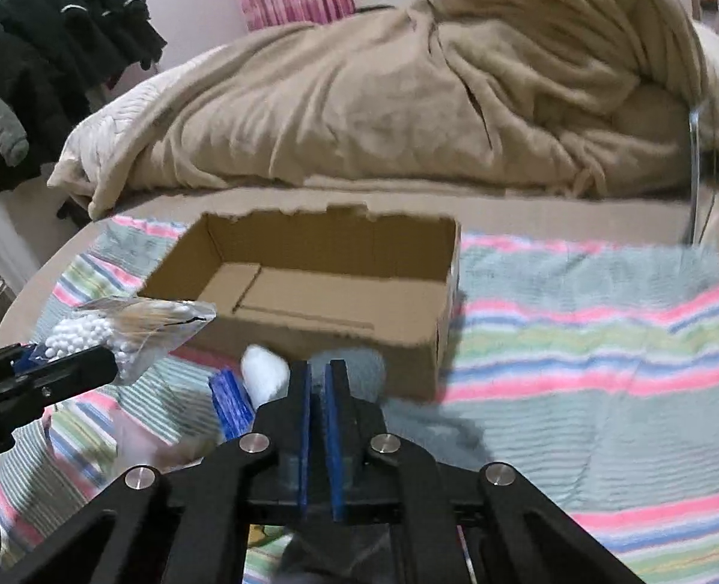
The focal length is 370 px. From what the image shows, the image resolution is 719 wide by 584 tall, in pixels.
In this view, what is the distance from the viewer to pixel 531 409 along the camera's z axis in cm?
20.9

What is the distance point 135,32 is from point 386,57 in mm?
1614

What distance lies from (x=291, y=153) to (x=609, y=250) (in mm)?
441

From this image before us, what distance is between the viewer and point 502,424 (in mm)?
211

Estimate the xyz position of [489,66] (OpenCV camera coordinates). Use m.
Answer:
(0.175, -0.282, 0.389)

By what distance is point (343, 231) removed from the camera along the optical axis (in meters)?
0.310

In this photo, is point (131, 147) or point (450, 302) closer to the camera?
point (450, 302)

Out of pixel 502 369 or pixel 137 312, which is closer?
pixel 137 312

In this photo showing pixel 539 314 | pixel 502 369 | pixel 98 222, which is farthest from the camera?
pixel 98 222

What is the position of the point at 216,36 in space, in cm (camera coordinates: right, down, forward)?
(-104.3, -195.9, 218.5)

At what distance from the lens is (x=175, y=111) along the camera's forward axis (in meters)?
0.573

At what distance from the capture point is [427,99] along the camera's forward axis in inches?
16.89

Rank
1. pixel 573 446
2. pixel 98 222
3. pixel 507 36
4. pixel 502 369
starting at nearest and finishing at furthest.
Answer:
pixel 573 446 → pixel 502 369 → pixel 507 36 → pixel 98 222

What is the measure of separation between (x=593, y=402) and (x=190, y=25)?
2.957 metres

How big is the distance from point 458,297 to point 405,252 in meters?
0.059

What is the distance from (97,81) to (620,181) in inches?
73.60

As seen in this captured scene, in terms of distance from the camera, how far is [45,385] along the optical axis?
11.2cm

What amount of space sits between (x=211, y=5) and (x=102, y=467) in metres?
3.108

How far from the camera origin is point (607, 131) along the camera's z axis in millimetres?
374

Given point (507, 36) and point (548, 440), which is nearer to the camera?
point (548, 440)

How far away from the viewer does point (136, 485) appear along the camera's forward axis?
5.7cm

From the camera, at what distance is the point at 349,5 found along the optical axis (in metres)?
2.139

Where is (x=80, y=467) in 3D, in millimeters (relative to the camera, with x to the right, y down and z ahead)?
(-207, 140, 200)
